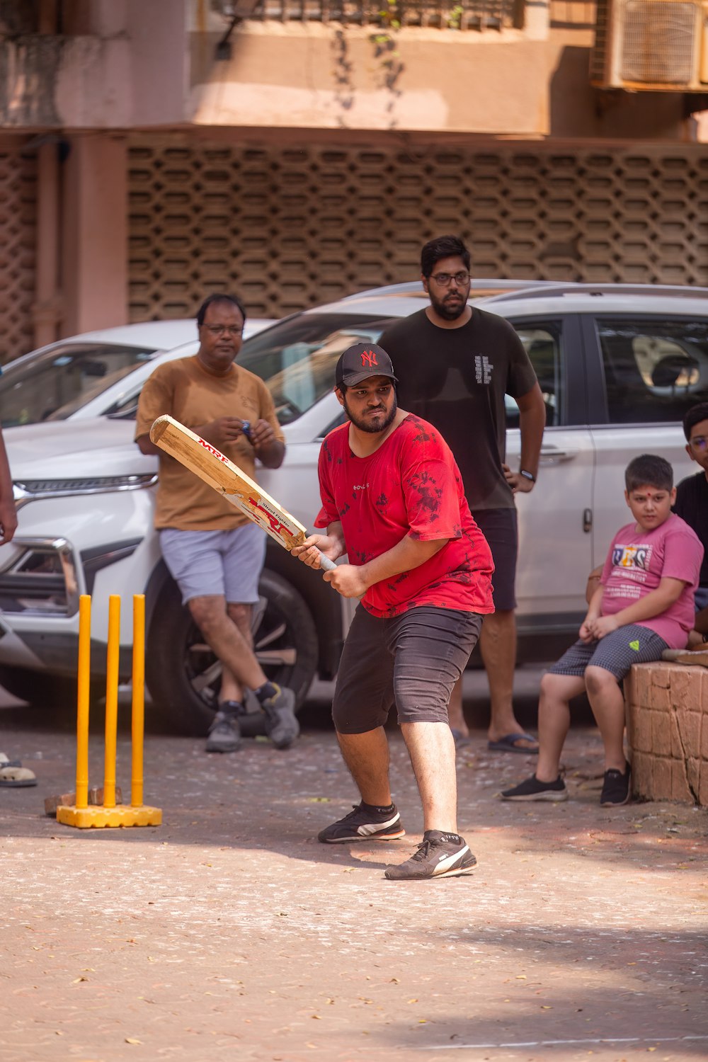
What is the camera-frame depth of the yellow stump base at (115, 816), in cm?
1268.4
